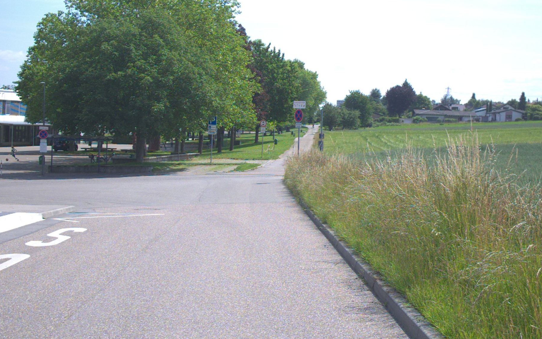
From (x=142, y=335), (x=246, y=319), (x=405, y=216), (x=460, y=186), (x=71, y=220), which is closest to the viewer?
(x=142, y=335)

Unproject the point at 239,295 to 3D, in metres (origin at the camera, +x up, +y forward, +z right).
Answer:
(-1.32, 10.81, -0.34)

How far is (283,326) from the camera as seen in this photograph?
29.3 feet

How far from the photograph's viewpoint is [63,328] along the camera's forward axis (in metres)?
8.72

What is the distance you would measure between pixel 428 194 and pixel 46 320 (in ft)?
15.4

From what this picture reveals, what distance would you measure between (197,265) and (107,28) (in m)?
56.0

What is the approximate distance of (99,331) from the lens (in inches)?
334

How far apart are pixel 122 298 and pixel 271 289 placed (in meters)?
1.68

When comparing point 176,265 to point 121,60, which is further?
point 121,60

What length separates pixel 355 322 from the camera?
9087 mm

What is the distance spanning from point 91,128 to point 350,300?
5721 centimetres

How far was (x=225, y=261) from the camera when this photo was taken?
14007mm

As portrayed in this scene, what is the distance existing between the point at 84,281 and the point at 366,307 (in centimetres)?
359

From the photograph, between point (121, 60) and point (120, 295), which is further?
point (121, 60)

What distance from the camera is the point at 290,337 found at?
27.7ft

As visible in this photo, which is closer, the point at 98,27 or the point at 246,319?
the point at 246,319

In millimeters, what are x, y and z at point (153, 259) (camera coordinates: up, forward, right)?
(-1256, 14313, -1647)

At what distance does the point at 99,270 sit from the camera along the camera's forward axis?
12868 mm

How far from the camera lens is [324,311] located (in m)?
9.74

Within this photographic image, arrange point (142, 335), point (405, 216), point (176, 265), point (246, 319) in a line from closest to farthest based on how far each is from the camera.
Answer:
point (142, 335), point (246, 319), point (405, 216), point (176, 265)

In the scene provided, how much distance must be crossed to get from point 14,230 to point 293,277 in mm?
7861

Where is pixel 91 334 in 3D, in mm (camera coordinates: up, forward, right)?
(-1342, 8389, -1476)

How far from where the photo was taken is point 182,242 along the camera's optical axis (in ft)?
55.3
